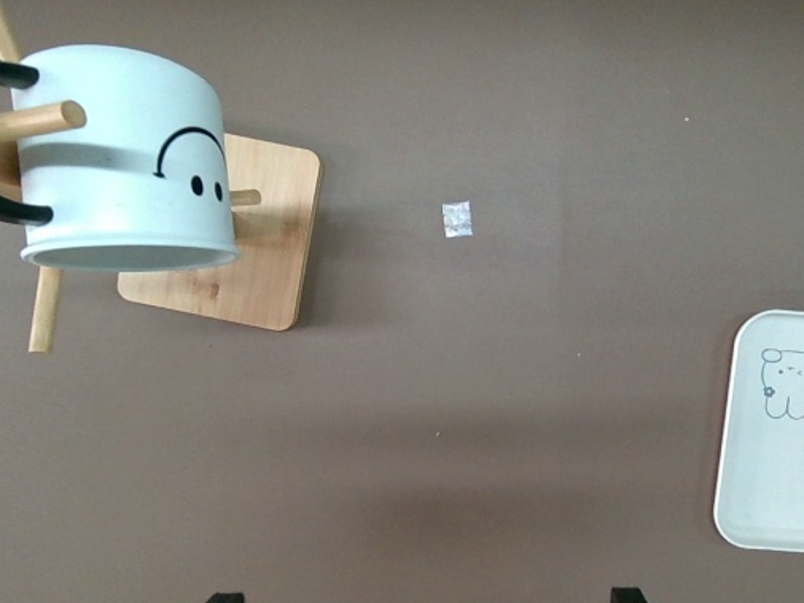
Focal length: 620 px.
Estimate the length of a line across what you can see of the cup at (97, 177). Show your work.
Real size: about 10.6 cm
Endpoints: (97, 46), (97, 269)
Size in the image = 269 - 46 = 223 px
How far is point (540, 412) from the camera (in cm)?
56.6
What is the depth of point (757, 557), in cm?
57.7
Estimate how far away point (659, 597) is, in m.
0.583
